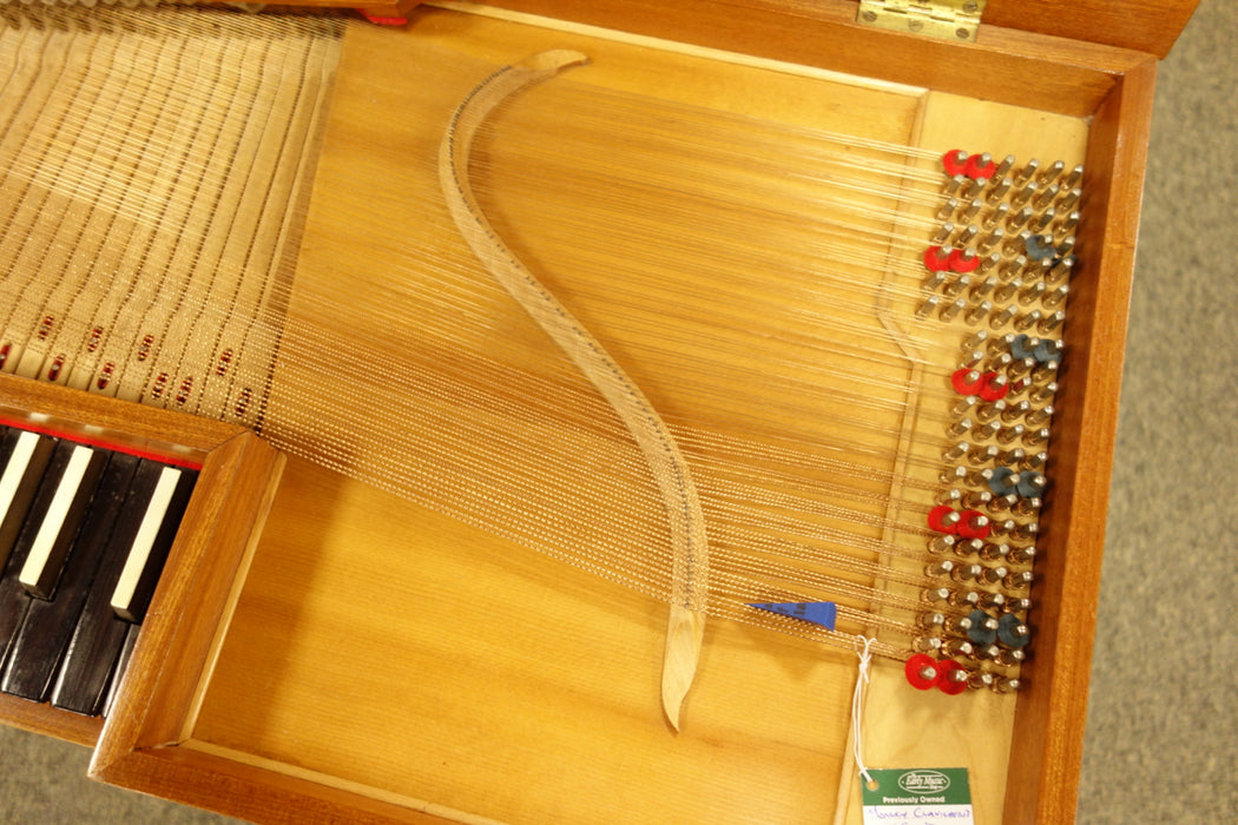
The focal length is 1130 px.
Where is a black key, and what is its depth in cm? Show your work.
Location: (99, 613)
Edge pixels: (74, 711), (149, 461)
Size in pixels = √((149 − 74)² + (711 − 461)²) = 261 px
Real size ≈ 11.8 cm
Depth = focal length × real size / size in pixels = 1130 × 11.8 / 261 = 51.1 cm
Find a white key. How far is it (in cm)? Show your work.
Location: (60, 522)
Edge pixels: (31, 594), (91, 449)
Size in pixels = √((91 − 31)² + (594 − 449)²) = 157 px
Real size ≈ 7.1 cm
Depth = focal length × real size / size in pixels = 1130 × 7.1 / 157 = 51.1 cm
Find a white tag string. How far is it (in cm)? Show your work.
Location: (860, 705)
Edge pixels: (863, 635), (864, 780)
Size in pixels = √((864 − 863)² + (780 − 635)²) = 145 px
Real size ≈ 6.4 cm
Depth = focal length × real size / size in pixels = 1130 × 6.4 / 145 = 49.9 cm
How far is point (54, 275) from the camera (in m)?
0.541
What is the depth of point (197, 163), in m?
0.562
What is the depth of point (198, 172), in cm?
56.1
